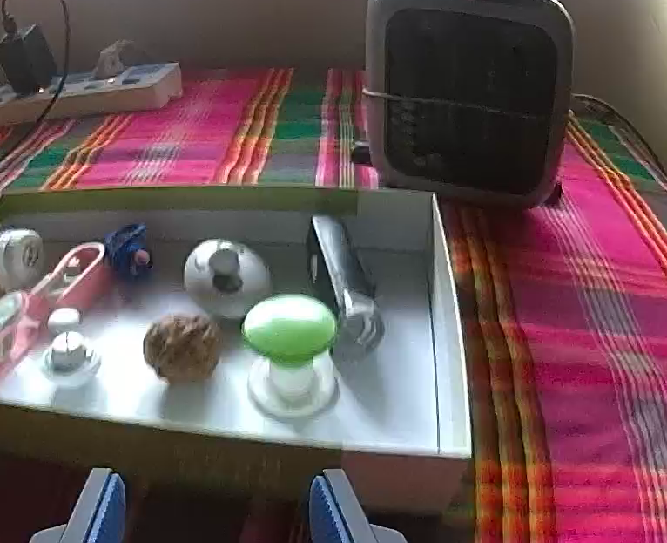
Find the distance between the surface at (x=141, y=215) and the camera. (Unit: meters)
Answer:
The camera is 0.271m from the surface at (x=141, y=215).
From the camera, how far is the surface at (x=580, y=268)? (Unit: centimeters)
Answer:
The camera is 28.0cm from the surface at (x=580, y=268).
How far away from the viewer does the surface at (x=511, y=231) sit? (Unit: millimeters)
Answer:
Around 301mm.
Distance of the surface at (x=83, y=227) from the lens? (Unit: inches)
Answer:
About 10.9in.
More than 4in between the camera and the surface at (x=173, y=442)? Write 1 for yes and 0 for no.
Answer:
1
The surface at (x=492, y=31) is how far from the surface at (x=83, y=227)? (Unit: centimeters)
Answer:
Somewhere around 24.8cm.
